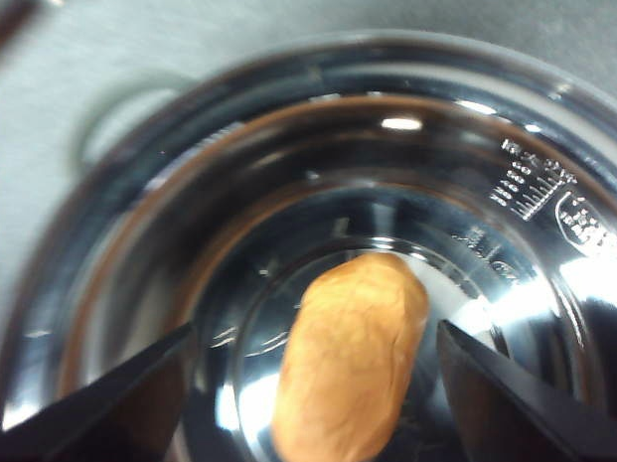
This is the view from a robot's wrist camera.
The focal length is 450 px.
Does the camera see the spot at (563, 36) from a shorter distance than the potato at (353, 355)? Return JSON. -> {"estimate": false}
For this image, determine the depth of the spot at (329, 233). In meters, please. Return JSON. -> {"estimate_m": 0.235}
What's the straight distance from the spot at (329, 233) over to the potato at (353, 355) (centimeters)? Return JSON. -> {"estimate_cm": 9.0}
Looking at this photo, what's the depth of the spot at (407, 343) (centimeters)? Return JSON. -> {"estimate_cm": 16.3}
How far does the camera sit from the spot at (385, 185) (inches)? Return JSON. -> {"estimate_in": 8.2}
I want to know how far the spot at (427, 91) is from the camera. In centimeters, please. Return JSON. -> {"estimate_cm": 15.6}
